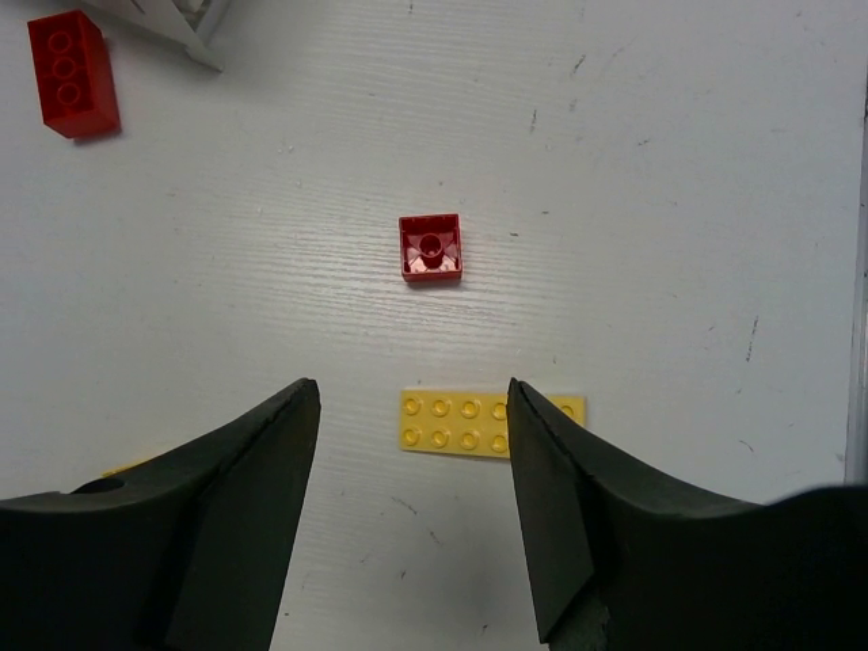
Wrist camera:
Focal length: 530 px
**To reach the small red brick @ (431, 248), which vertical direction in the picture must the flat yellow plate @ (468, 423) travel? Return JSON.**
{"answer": "up"}

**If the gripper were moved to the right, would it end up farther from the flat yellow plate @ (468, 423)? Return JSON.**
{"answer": false}

